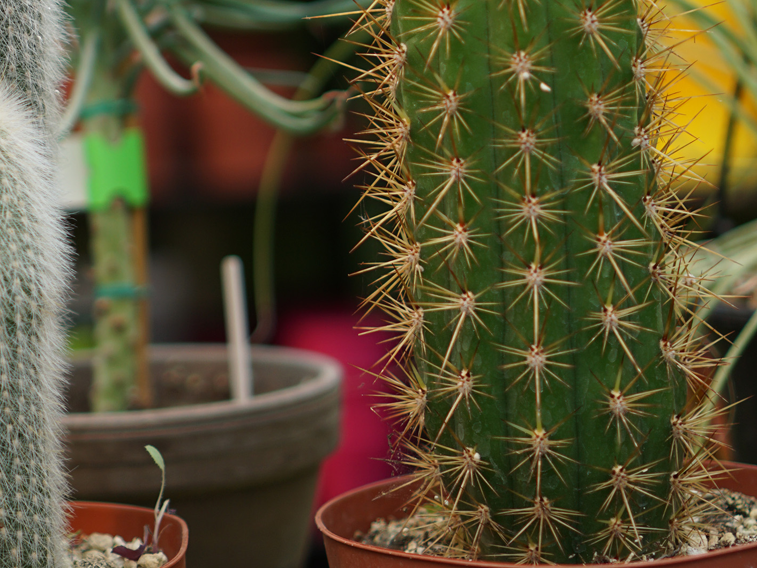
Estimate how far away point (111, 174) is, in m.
1.02
